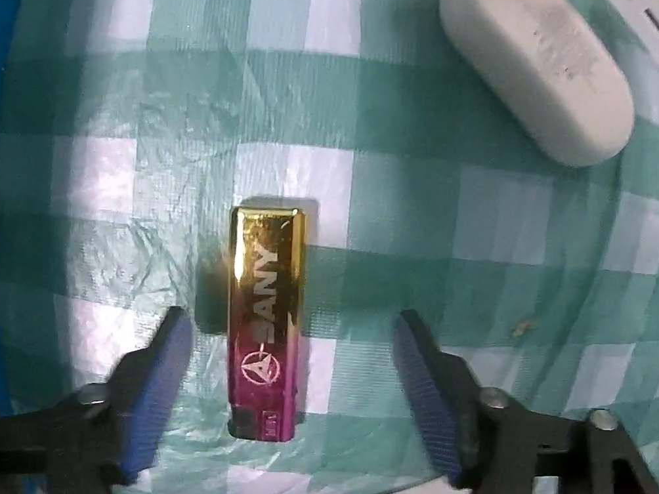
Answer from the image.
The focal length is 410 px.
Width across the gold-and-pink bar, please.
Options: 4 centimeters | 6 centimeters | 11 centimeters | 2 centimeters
2 centimeters
